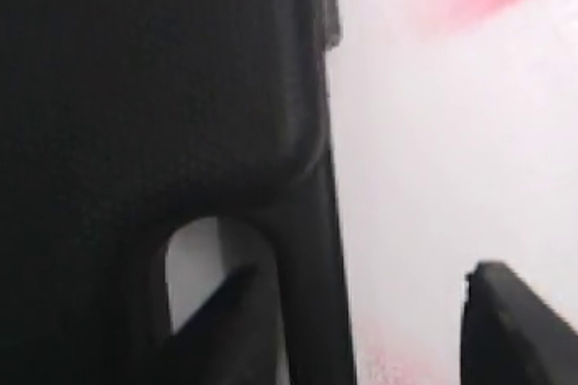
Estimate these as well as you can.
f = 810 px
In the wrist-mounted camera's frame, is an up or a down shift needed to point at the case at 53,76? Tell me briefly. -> Looks like up.
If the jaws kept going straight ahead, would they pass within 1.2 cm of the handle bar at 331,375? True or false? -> False
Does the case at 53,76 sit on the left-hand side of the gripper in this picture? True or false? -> True
